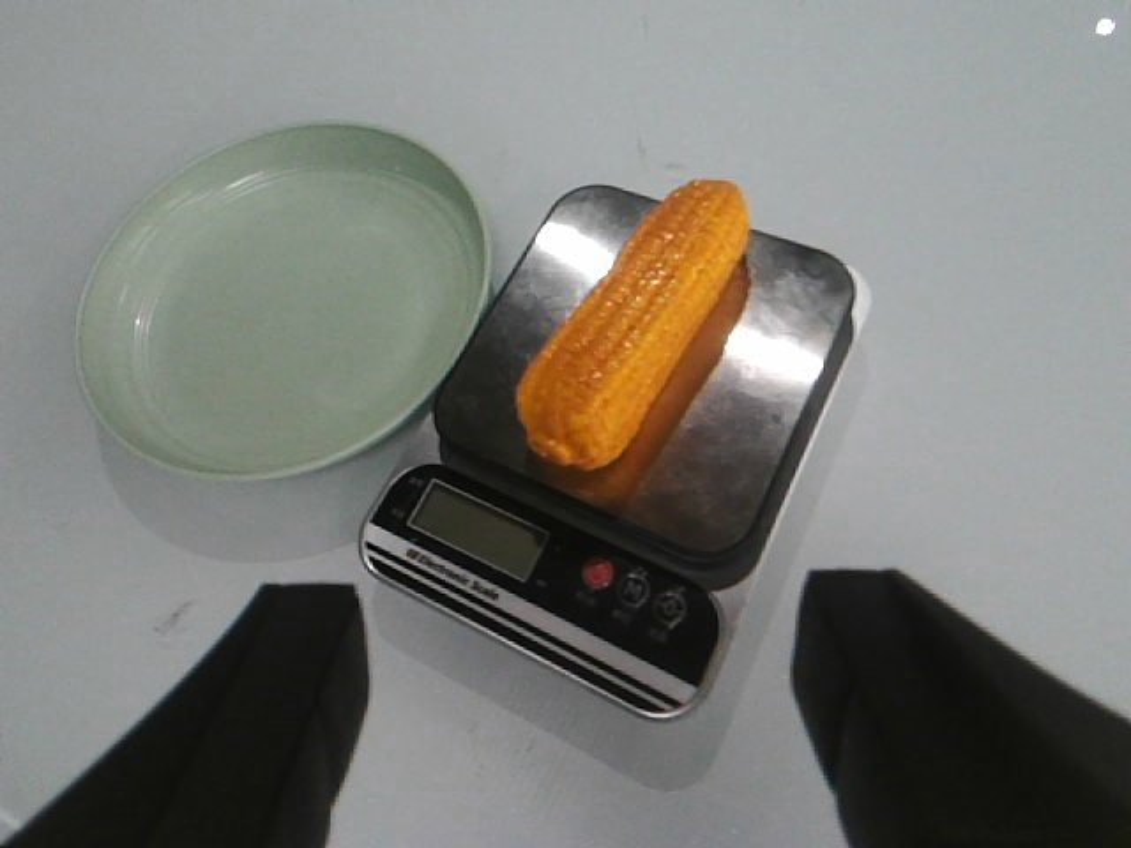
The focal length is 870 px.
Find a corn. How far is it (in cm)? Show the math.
Location: (594, 378)
Edges: (590, 291), (684, 349)
Span in pixels = sqrt((684 - 590)^2 + (349 - 291)^2) = 110 px
Physical span ≈ 4.0 cm
Distance = focal length * physical span / span in pixels = 870 * 4.0 / 110 = 31.6 cm
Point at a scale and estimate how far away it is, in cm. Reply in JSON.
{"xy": [614, 573], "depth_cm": 32.4}
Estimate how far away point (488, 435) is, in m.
0.342
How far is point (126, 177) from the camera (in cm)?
49.1
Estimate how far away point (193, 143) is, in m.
0.496
